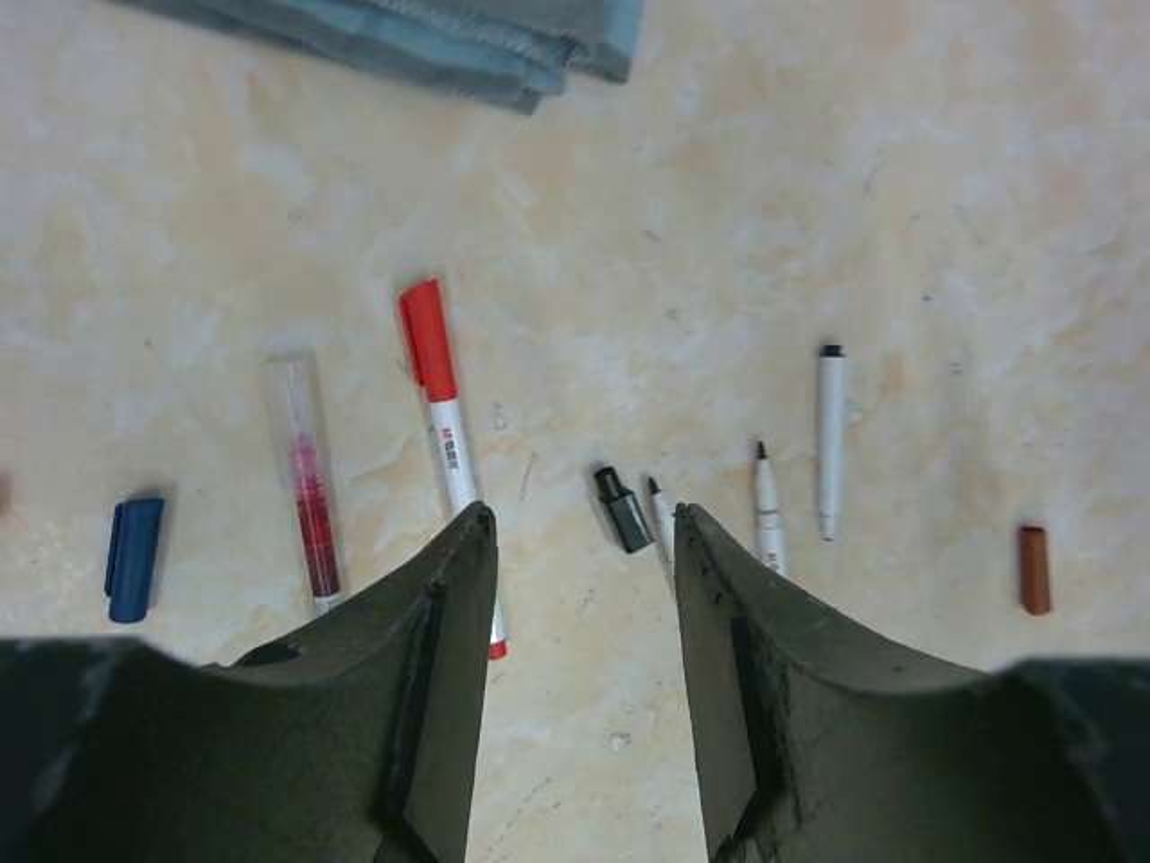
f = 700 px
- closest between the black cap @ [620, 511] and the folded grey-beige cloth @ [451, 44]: The folded grey-beige cloth.
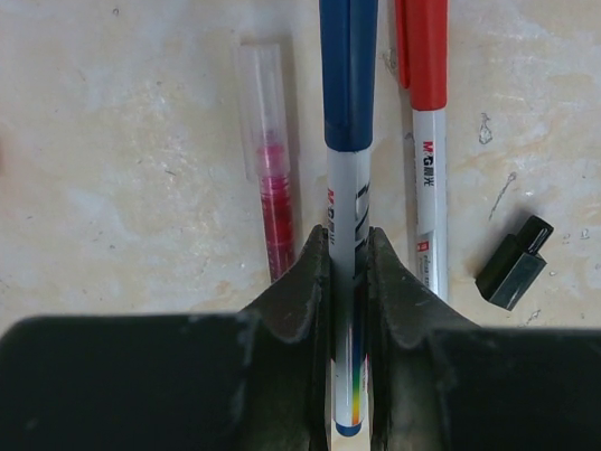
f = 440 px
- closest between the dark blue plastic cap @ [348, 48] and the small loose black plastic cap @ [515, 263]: The dark blue plastic cap.
